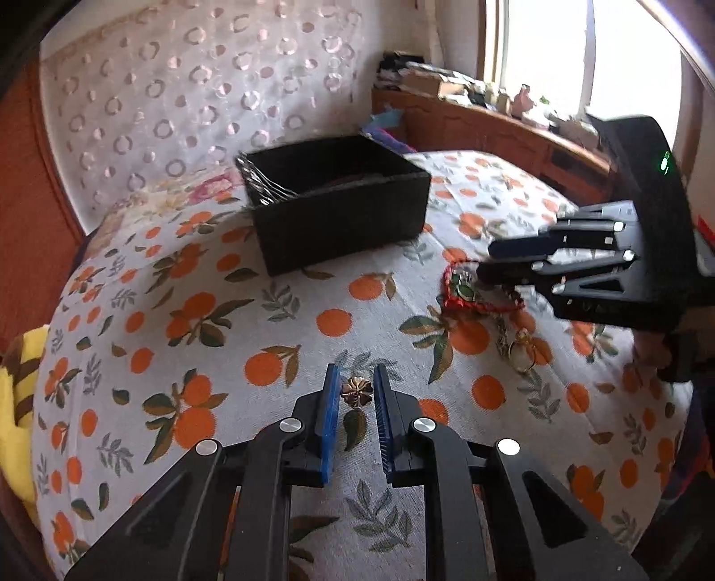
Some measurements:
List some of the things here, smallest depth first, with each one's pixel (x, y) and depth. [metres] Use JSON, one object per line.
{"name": "gold ring", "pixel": [523, 338], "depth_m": 0.152}
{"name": "black box", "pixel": [355, 194], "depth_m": 0.165}
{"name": "pink figurine", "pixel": [522, 103], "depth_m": 0.999}
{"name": "cardboard box", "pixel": [430, 85], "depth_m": 1.279}
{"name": "wooden cabinet", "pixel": [430, 124], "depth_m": 1.449}

